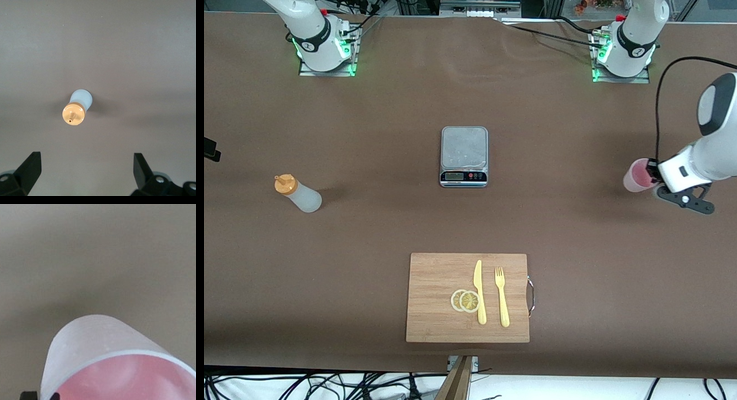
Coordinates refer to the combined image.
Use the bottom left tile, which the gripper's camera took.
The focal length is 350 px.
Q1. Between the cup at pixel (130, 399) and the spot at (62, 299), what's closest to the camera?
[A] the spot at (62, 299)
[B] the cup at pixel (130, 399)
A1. B

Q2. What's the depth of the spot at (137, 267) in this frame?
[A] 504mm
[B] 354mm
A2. B

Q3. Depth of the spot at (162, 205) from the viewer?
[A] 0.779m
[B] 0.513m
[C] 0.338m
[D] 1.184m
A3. C

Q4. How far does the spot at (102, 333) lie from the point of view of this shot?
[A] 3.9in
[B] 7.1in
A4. B

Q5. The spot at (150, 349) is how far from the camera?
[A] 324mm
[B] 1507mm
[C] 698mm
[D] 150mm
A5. D

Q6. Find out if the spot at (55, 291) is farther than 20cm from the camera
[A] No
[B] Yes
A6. B

